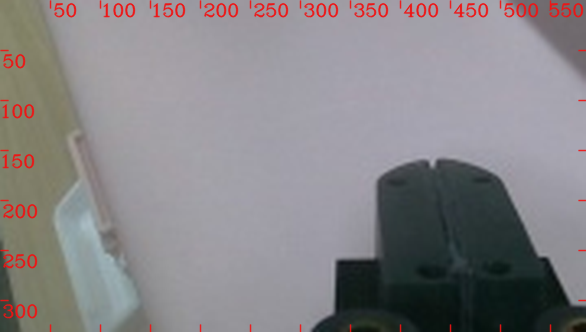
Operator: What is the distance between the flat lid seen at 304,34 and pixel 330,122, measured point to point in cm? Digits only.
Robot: 2.6
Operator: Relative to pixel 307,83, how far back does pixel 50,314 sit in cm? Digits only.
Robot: 18.8
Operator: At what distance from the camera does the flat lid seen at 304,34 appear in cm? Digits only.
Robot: 13.6
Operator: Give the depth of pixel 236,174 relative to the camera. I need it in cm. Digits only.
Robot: 11.7
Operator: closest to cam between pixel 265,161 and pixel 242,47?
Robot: pixel 265,161
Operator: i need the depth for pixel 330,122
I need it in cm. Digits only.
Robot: 11.8
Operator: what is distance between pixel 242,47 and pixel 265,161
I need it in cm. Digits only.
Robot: 3.1
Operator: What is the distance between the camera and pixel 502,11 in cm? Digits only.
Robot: 12.4
